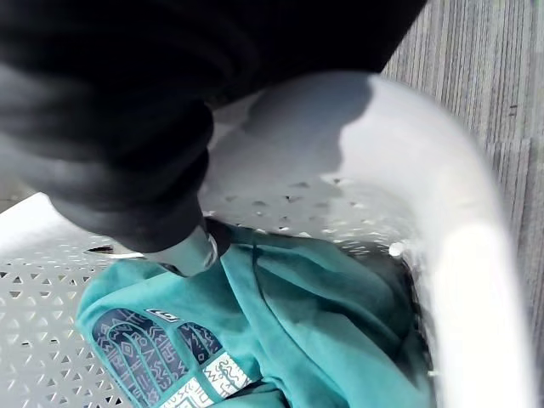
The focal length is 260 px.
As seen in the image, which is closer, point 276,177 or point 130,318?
point 276,177

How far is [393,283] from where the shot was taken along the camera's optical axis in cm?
16.1

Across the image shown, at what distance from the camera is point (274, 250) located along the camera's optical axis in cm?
14.3

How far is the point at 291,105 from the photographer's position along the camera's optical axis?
5.9cm

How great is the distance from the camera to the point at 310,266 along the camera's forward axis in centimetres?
14.4

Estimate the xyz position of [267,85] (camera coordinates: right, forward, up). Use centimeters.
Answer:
(0.0, 5.9, 3.0)

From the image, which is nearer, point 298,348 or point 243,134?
point 243,134

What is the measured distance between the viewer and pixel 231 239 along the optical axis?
0.131 m

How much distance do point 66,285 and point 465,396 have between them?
9.83 inches

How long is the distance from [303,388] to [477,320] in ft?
0.339

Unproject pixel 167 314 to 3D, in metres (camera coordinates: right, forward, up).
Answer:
(-0.062, 0.164, -0.064)

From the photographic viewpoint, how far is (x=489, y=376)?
62mm

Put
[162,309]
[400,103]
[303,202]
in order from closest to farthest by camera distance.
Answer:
[400,103] < [303,202] < [162,309]

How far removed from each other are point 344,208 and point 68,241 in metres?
0.130

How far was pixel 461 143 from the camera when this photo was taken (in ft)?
0.192

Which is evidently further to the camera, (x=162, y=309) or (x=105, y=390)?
(x=105, y=390)

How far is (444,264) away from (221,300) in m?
0.118

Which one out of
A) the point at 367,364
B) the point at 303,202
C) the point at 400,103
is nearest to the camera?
the point at 400,103

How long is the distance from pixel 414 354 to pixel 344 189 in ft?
0.370

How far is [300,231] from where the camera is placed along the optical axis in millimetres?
133

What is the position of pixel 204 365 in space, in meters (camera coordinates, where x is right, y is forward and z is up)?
(-0.039, 0.168, -0.098)

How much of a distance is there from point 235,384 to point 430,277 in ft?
0.473

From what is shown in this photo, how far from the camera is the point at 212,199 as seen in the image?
0.086 m
